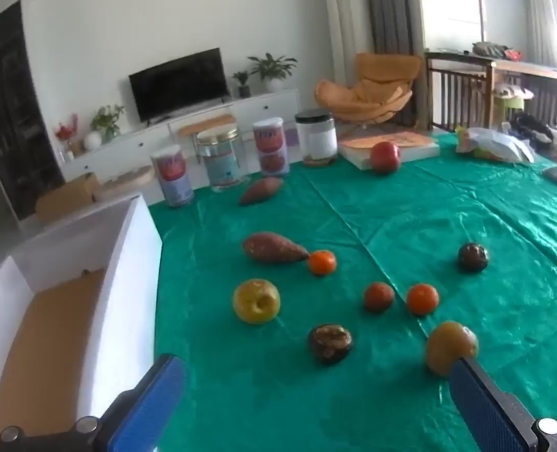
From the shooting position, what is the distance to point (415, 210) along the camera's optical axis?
1.563ft

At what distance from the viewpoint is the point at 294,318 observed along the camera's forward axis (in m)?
0.337

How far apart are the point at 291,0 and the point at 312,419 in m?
3.321

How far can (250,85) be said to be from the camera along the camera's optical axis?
2844 millimetres

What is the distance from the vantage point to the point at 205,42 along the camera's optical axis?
8.510 ft

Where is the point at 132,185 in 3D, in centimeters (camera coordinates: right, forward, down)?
(-123.6, 247.6, -36.6)

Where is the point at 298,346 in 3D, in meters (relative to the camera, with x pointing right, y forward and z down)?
(0.019, 0.303, 0.120)

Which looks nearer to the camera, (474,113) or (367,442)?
(367,442)

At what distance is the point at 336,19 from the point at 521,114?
2275 millimetres

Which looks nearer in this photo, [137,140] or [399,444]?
[399,444]

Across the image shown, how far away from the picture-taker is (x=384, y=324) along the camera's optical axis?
302mm

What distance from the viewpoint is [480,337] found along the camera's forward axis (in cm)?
25.6

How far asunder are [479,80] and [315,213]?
2.100m

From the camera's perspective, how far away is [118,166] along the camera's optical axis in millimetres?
2714

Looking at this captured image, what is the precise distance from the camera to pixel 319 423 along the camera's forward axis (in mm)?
226

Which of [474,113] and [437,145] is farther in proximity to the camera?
[474,113]

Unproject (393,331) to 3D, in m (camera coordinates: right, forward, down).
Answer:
(0.115, 0.291, 0.105)

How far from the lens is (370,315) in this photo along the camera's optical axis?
1.043 ft

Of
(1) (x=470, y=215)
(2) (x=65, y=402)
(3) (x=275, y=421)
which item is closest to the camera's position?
(3) (x=275, y=421)

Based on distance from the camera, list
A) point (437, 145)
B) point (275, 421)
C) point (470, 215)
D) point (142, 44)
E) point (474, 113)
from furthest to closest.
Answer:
point (142, 44), point (474, 113), point (437, 145), point (470, 215), point (275, 421)

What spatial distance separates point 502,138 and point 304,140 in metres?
0.478

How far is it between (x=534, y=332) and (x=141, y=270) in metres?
0.465

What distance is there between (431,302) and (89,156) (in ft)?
10.269
